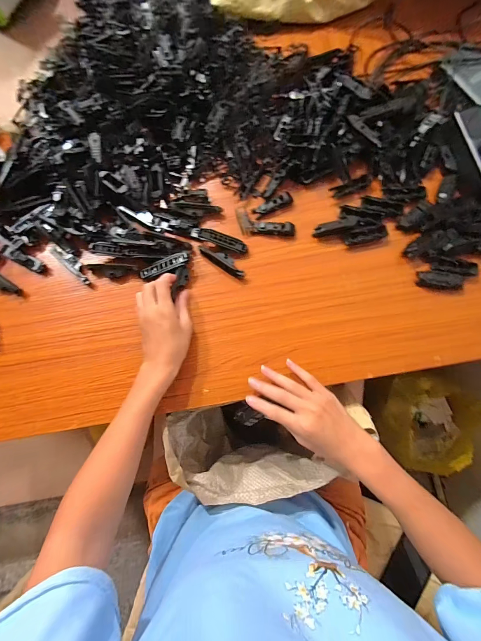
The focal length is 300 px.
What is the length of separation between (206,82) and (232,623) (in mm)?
640

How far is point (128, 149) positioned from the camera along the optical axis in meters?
0.46

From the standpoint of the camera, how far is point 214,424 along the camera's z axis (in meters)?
0.58

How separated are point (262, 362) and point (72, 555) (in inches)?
11.09

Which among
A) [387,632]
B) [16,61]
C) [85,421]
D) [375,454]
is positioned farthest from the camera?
[16,61]

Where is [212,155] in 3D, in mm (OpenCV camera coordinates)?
(-45, -264, 477)

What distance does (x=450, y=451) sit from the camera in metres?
0.76

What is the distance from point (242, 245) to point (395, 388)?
63.3 cm

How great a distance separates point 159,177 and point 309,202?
0.762 feet

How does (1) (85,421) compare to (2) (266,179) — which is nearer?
(1) (85,421)

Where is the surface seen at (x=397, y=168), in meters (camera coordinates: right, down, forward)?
(0.245, -0.239, 0.467)

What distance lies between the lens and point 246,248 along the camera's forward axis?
0.45 m

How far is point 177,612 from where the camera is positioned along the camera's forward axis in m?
0.22

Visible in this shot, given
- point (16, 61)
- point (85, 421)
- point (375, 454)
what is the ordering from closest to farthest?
1. point (375, 454)
2. point (85, 421)
3. point (16, 61)

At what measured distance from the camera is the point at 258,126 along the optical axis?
0.47m

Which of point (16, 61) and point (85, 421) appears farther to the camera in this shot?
point (16, 61)

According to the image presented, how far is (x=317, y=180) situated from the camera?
487 millimetres

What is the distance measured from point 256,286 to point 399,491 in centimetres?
30.8

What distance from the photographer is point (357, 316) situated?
1.442 ft

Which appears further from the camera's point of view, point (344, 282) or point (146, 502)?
point (146, 502)

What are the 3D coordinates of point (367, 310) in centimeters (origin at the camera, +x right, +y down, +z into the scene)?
(18.8, -1.6, 44.1)

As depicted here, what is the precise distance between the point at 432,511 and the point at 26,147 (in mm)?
739

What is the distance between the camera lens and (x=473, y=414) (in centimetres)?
73.0
